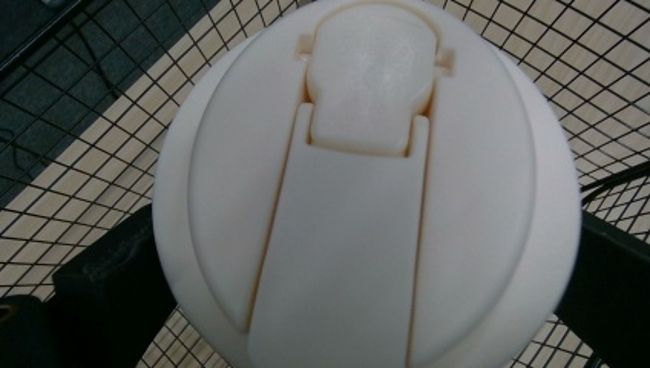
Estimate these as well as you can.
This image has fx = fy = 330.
Give the depth of the white flip-top lid at pixel (x=367, y=184) relative to the camera. Answer in a sentence.
Answer: By my estimate, the white flip-top lid at pixel (x=367, y=184) is 5.6 cm from the camera.
How far away from the viewer does the spot at (x=85, y=48) sit? Answer in a sentence.
Answer: Looking through the camera, the spot at (x=85, y=48) is about 106.8 cm away.
What's the camera's distance to the spot at (x=173, y=347)? Answer in a sentence.
Answer: Relative to the camera, the spot at (x=173, y=347) sits at a depth of 22.8 cm.
Estimate the distance from the camera to the spot at (x=151, y=45). Answer in a sentence.
Answer: The spot at (x=151, y=45) lies at roughly 105.4 cm from the camera.
